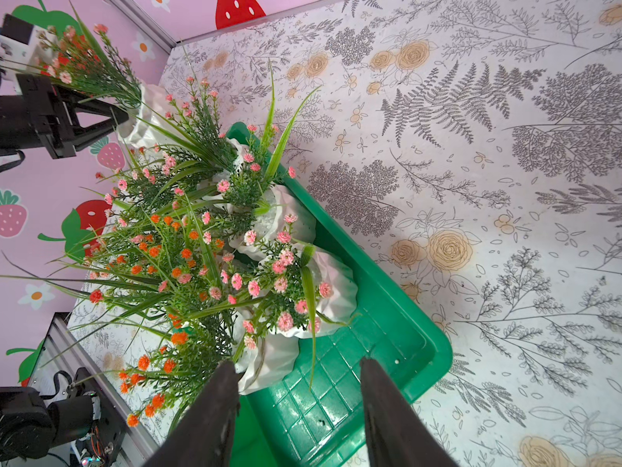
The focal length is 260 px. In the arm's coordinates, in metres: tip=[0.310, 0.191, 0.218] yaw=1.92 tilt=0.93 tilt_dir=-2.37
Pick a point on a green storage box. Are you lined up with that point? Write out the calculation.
Green storage box: at (299, 425)
Where the gripper would land if lowered vertically: (395, 350)
Gap right in the picture: about -0.113 m
Gap up in the picture: about -0.076 m
Picture right, in the arm's axes = (cos(yaw), sin(yaw)) = (cos(1.92), sin(1.92)) = (-0.342, 0.940)
Picture up, in the arm's axes = (-sin(yaw), cos(yaw)) = (-0.940, -0.342)
Move = gap right * picture right + gap up * picture up = -0.113 * (-0.342, 0.940) + (-0.076) * (-0.940, -0.342) = (0.110, -0.080) m
Goal = tip + move = (0.310, 0.191) + (0.110, -0.080) = (0.420, 0.111) m
Length of the move = sqrt(0.110^2 + (-0.080)^2) = 0.136 m
Lined up (within 0.02 m)? 0.136 >= 0.02, so no
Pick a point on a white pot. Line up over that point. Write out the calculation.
White pot: at (268, 224)
Where the gripper would land if lowered vertically: (395, 350)
Gap right in the picture: about -0.101 m
Gap up in the picture: about 0.115 m
Picture right, in the arm's axes = (cos(yaw), sin(yaw)) = (cos(1.92), sin(1.92)) = (-0.342, 0.940)
Picture up, in the arm's axes = (-sin(yaw), cos(yaw)) = (-0.940, -0.342)
Move = gap right * picture right + gap up * picture up = -0.101 * (-0.342, 0.940) + 0.115 * (-0.940, -0.342) = (-0.074, -0.134) m
Goal = tip + move = (0.310, 0.191) + (-0.074, -0.134) = (0.236, 0.057) m
Length of the move = sqrt((-0.074)^2 + (-0.134)^2) = 0.153 m
Lined up already (within 0.02 m)? 0.153 >= 0.02, so no
